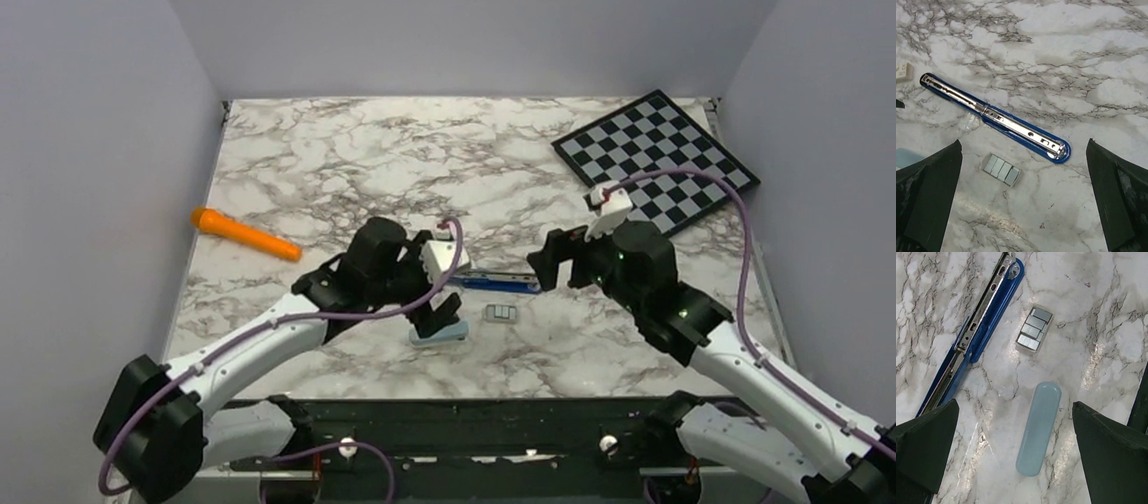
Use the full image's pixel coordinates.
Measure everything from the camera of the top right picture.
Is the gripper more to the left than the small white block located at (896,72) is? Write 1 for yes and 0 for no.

0

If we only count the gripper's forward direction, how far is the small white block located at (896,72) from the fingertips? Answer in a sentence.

The small white block located at (896,72) lies ahead of the gripper tips, along the gripper axis, by 25 cm.

